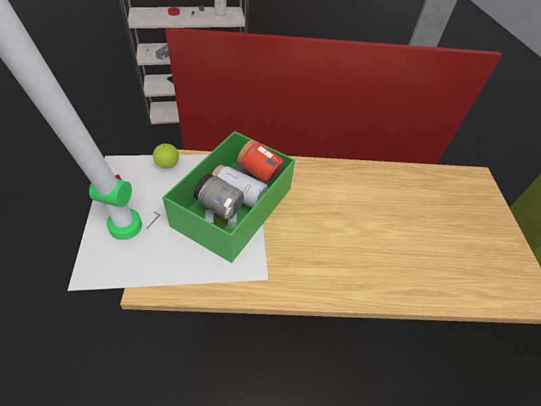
**Is the jar located at (260, 161) out past 1.9 feet from the camera? Answer yes or no.**
yes

**What depth does the camera see the cube located at (219, 220) at in feet?**
2.9 feet

**Depth reading at point (59, 88) in feet?**
1.9 feet

**Pick the nearer of point (261, 82) and point (47, 241).**
point (261, 82)

**How far is the cube located at (219, 220) from the jar located at (260, 161) in feet?**
0.6 feet

**How far does point (192, 66) lie from the point of view of this shot in feet?**
4.0 feet

**Say the depth of point (88, 127). I need it in feet.**
7.9 feet

**Please identify which of point (20, 146) and point (106, 361) is nearest the camera.**
point (106, 361)

